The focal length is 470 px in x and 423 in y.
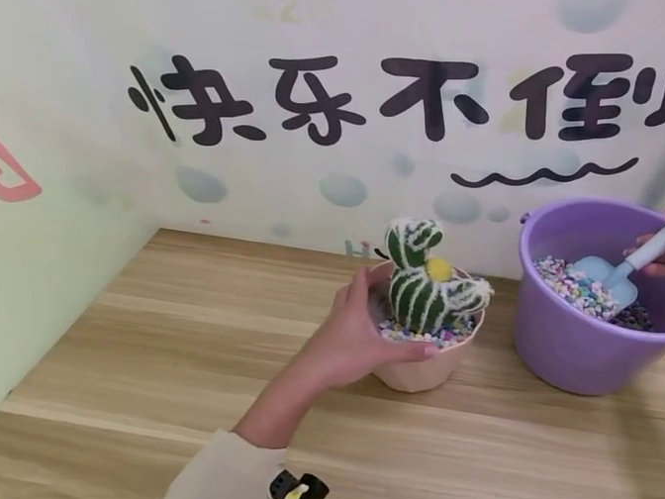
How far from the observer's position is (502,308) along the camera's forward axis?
1.999ft

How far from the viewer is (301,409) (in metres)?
0.393

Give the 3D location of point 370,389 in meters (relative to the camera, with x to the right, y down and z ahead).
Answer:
(0.043, 0.171, 0.537)

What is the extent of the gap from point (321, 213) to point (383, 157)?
0.472 ft

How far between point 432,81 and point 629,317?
0.387m

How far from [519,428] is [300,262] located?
0.372 m

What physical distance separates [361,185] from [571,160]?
0.809ft

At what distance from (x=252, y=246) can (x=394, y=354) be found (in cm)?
36.5

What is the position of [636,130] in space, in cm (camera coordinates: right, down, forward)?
(30.0, -13.0, 41.7)

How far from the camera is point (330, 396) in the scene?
53.7 cm

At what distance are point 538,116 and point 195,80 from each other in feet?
1.115

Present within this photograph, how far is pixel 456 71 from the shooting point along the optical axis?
1.365 ft

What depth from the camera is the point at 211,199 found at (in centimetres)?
66.5

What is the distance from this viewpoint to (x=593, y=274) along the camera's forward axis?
445 millimetres

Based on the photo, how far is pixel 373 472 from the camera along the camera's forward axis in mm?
481

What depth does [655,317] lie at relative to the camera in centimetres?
52.1

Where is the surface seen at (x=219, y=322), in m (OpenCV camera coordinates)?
(-0.137, 0.100, 0.642)

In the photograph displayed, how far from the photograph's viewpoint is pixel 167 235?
759 millimetres
